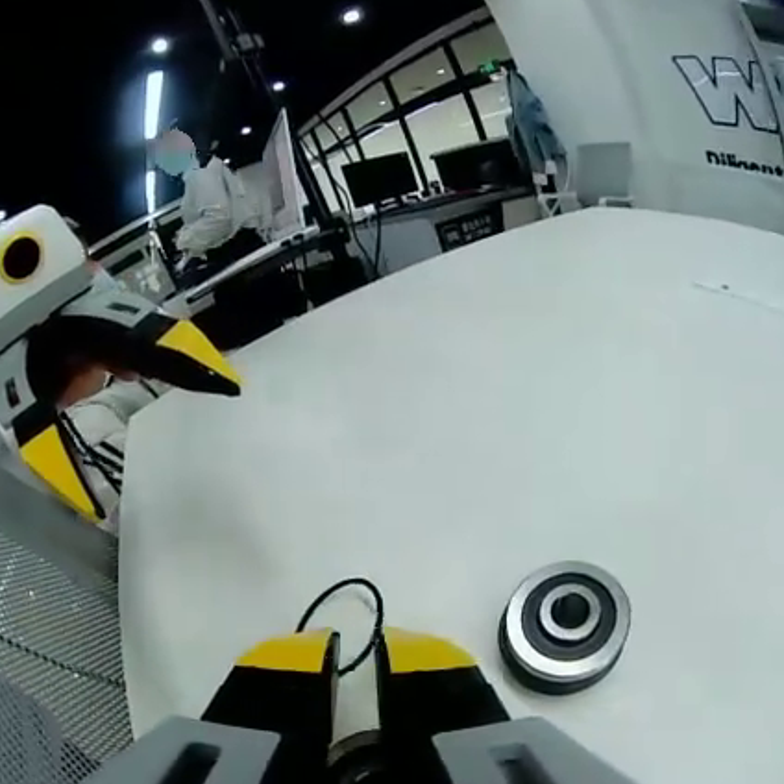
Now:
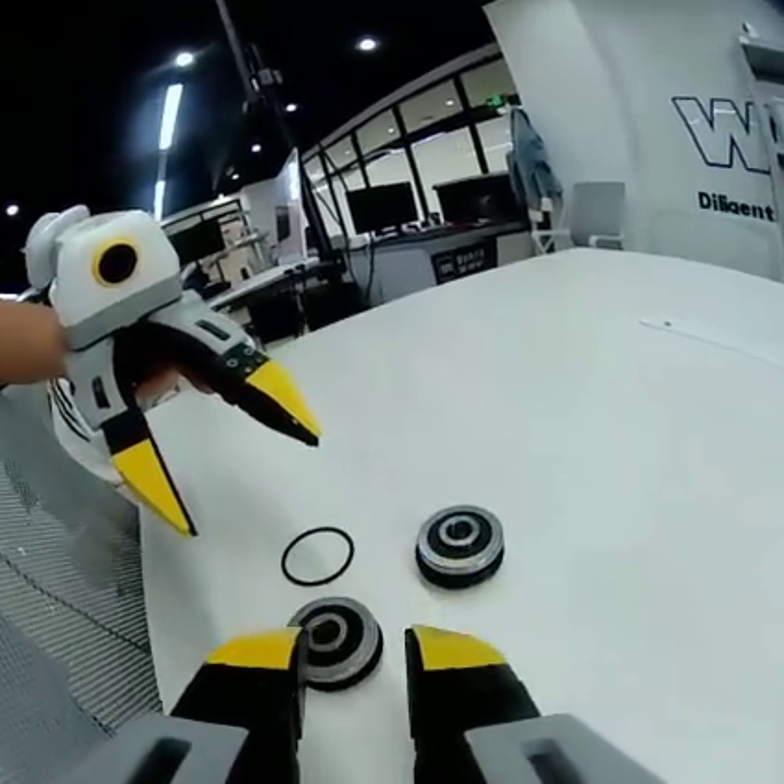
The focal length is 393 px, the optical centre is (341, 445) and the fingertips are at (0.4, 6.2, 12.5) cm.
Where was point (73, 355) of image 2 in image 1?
out of view
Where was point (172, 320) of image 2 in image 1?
[85, 309]
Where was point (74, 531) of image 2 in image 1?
[37, 571]
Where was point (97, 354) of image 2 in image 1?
[11, 356]
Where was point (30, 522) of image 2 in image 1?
out of view
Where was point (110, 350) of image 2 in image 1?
[23, 349]
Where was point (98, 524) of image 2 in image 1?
[66, 559]
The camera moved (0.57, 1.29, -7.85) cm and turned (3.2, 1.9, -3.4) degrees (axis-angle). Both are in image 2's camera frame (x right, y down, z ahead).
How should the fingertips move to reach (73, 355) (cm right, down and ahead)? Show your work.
Same point in image 1: out of view, so can't triangulate
Depth ≈ 18.1 cm
Right of the camera ≈ -15.3 cm
Down from the camera ≈ -5.1 cm
From the fingertips = (right, down, depth) - fingertips = (-15.3, -5.1, 18.1) - (0.4, 6.2, 12.5) = (-15.7, -11.3, 5.6) cm
Between the fingers? no
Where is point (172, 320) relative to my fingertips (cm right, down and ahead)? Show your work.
Same point in image 1: (85, 309)
Lens distortion: too large to triangulate
Depth ≈ 20.5 cm
Right of the camera ≈ -9.8 cm
Down from the camera ≈ -7.2 cm
From the fingertips = (right, down, depth) - fingertips = (-9.8, -7.2, 20.5) - (0.4, 6.2, 12.5) = (-10.2, -13.4, 8.0) cm
Between the fingers? no
